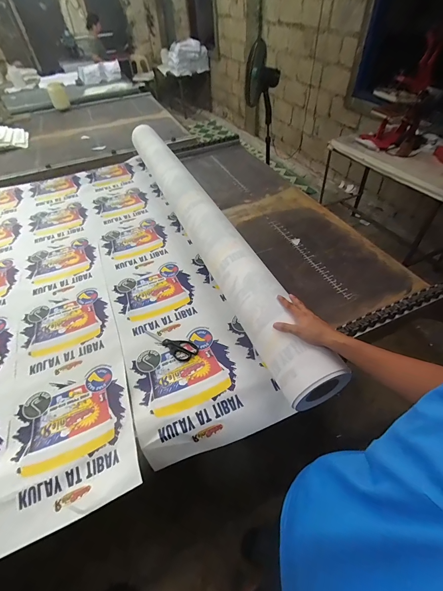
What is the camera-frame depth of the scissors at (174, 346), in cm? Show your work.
Opposite edges: (145, 333), (196, 345)
Real size across the line of sight ~ 16.5 cm
Size in pixels = sqrt((196 - 145)**2 + (345 - 333)**2) = 52 px
Focal length ~ 280 px
Depth = focal length * real size / size in pixels = 280 * 16.5 / 52 = 88.8 cm
